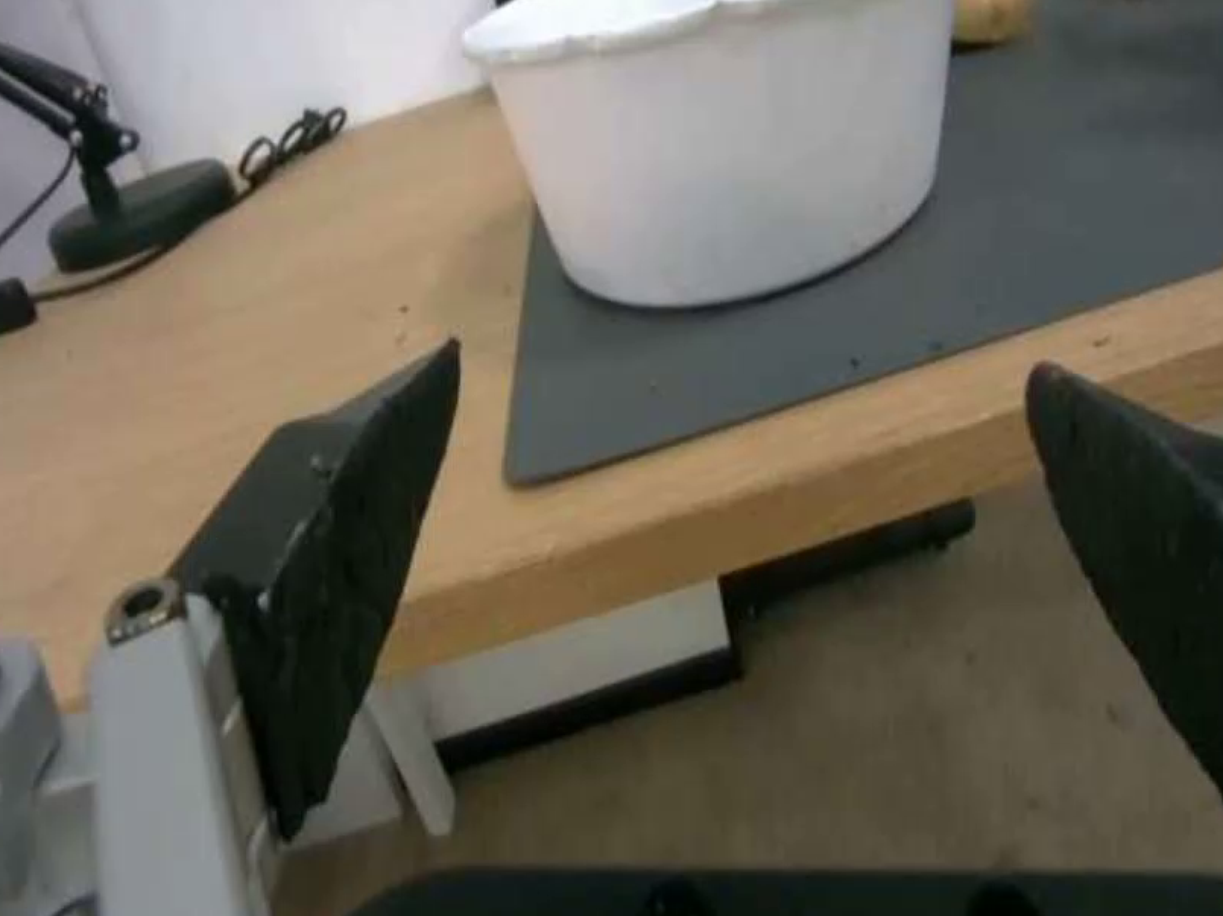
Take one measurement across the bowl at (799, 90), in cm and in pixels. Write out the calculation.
Actual span ≈ 17.6 cm
Endpoints: (526, 174), (950, 44)
Apparent span = √((950 − 526)² + (174 − 44)²) = 443 px
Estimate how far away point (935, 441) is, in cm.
22.4
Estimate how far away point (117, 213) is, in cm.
60.3
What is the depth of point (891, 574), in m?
1.27
